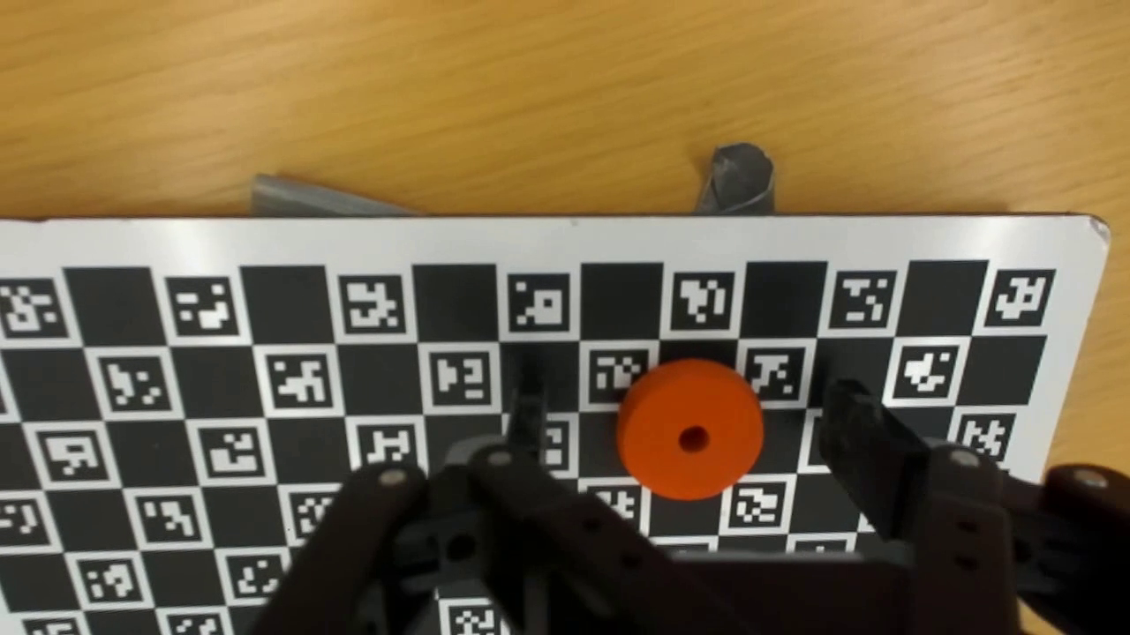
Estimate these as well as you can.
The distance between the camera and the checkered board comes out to 16.0 cm.
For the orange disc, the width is 3.6 cm.
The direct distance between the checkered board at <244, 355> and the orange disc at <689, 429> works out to 11.2 cm.
